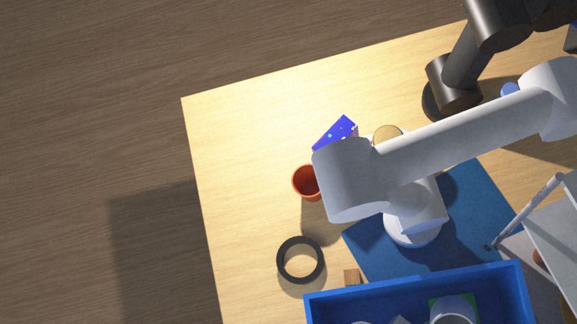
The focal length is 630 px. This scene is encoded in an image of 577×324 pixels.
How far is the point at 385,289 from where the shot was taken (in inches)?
45.79

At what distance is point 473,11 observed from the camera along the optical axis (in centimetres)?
106.2

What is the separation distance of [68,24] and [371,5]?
125.7 cm

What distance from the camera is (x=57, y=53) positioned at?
2.61 meters

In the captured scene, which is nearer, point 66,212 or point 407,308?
point 407,308

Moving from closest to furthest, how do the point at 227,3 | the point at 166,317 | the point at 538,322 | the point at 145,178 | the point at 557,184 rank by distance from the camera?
1. the point at 557,184
2. the point at 538,322
3. the point at 166,317
4. the point at 145,178
5. the point at 227,3

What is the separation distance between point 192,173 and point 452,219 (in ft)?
4.09

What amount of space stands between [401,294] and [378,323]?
0.08m

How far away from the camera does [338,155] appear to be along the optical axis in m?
0.91

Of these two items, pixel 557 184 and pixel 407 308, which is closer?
pixel 557 184

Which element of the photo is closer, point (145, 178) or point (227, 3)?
point (145, 178)

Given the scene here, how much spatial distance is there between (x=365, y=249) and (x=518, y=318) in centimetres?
34.3

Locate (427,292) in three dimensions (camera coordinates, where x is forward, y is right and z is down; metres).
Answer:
(1.303, 0.287, 0.270)

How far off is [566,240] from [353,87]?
60.3 centimetres

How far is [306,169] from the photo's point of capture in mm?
1350

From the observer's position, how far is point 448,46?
146.1cm

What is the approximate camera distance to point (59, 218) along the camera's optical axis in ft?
7.84

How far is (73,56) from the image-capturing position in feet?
8.51

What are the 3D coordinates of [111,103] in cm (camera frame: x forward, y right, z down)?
(250.3, -70.2, -23.1)

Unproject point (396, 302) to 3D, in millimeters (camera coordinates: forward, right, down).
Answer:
(1306, 223, 290)

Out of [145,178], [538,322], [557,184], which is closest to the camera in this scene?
[557,184]

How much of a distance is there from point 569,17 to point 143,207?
1663mm

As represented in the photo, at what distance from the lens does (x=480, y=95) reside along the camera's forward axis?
128.2cm
